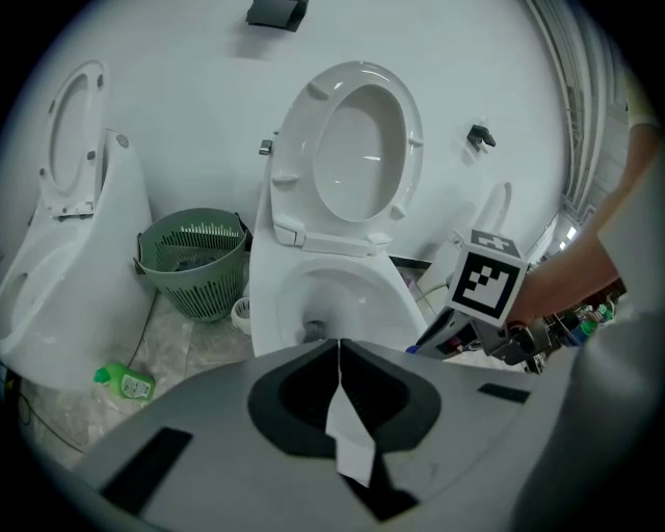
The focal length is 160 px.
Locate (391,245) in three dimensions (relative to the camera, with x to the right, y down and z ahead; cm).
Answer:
(40.1, -13.3, 110.3)

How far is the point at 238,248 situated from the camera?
406mm

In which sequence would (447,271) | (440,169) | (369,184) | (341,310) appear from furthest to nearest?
(447,271) → (440,169) → (341,310) → (369,184)

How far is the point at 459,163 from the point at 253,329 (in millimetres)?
1244

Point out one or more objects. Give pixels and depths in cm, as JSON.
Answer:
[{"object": "white toilet bowl", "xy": [273, 313], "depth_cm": 22.0}]

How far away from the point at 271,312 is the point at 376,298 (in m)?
0.290

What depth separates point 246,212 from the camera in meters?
0.675

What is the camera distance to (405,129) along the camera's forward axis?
281 millimetres

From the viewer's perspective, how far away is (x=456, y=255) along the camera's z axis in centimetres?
85.7

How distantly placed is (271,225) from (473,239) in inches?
14.36

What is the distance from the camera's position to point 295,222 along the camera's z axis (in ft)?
1.077

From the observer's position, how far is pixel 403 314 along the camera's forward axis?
342 mm

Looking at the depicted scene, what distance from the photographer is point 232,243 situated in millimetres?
586

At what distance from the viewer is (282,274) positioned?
11.09 inches

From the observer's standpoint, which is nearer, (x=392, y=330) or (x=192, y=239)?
(x=392, y=330)

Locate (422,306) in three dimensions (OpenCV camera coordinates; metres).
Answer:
(0.610, 0.299, 1.010)

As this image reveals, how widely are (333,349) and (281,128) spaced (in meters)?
0.340

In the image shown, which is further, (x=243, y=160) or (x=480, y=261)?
(x=243, y=160)
